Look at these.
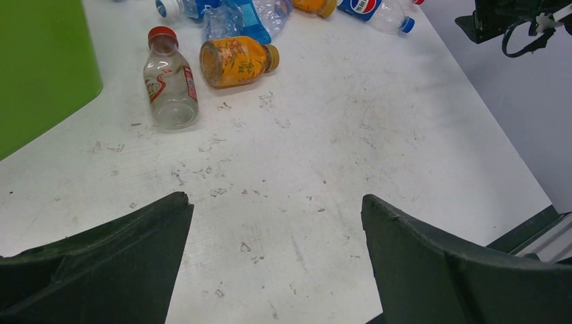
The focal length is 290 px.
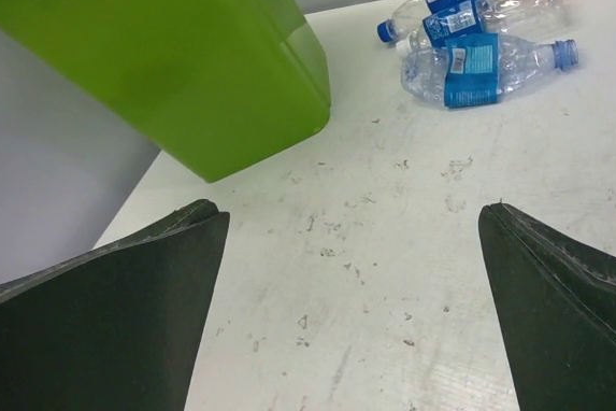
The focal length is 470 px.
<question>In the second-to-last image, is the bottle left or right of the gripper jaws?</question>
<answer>Left</answer>
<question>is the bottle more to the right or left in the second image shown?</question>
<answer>Right</answer>
